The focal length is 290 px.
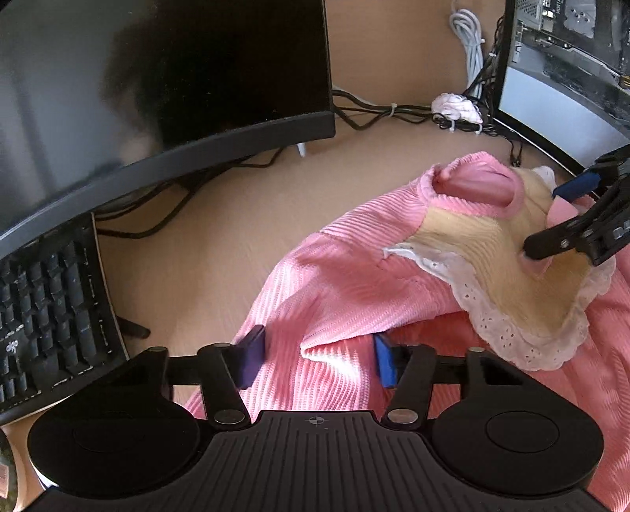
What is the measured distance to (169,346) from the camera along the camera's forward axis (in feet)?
0.552

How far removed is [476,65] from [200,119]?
0.465m

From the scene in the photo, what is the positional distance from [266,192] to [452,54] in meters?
0.382

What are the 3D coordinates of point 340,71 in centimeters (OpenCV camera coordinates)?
(2.9, -23.9, 32.5)

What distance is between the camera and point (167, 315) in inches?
7.24

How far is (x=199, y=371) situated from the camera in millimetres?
77

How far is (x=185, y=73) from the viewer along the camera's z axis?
4.69 inches

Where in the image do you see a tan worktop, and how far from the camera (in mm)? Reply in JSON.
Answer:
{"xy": [221, 236], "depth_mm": 232}

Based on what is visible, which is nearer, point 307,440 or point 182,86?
point 307,440

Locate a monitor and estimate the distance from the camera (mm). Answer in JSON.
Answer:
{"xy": [157, 79], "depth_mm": 115}

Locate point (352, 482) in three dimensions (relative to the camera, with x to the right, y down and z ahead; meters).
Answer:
(0.006, 0.040, 0.041)

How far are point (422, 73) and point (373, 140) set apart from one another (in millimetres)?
165

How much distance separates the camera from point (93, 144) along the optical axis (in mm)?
116

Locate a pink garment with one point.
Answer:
(347, 299)

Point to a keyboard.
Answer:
(47, 315)

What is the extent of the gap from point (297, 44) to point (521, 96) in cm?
39.2

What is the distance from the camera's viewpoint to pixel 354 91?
1.156 ft

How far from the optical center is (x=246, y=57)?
0.410ft

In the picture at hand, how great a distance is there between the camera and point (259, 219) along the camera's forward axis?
24.3cm

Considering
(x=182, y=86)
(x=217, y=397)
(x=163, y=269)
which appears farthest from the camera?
(x=163, y=269)

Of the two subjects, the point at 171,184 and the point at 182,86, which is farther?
the point at 171,184
